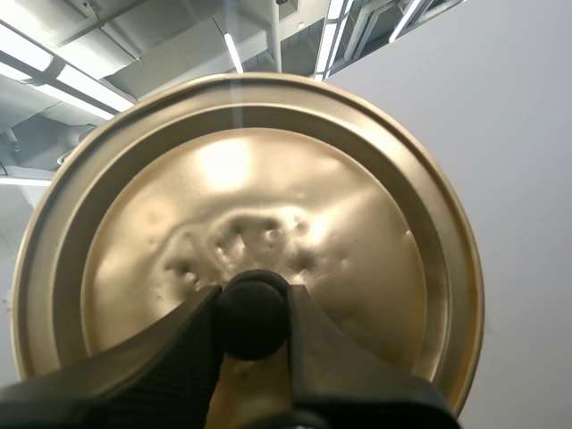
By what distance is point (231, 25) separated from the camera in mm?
2919

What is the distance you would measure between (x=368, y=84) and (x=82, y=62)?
3.00 m

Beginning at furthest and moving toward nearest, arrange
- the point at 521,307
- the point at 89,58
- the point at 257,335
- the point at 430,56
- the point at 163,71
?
1. the point at 163,71
2. the point at 89,58
3. the point at 430,56
4. the point at 521,307
5. the point at 257,335

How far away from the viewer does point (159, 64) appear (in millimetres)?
3042

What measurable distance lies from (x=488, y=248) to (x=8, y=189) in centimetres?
343.9

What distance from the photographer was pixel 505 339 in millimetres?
423

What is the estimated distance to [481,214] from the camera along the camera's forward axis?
44.5cm

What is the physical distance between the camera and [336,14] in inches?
101.94

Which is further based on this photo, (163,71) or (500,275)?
(163,71)

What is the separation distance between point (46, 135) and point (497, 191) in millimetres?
3673

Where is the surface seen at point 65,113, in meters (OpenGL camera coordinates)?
(-1.947, 0.865, -2.954)

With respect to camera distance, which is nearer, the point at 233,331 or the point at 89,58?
the point at 233,331

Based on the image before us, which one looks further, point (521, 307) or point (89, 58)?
point (89, 58)

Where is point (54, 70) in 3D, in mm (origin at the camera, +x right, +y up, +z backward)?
(-1234, 744, -1781)

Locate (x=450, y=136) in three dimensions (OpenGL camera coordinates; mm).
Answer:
(215, 105, -469)

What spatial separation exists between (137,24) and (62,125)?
123.0cm

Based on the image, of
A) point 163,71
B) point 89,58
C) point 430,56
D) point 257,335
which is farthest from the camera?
point 163,71

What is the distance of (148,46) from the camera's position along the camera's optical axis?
2.82 m

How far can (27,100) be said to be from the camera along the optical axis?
8.661ft

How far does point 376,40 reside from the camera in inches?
149.28

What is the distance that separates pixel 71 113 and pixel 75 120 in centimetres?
17.9

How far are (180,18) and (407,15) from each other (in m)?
2.06

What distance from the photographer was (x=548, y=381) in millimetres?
425
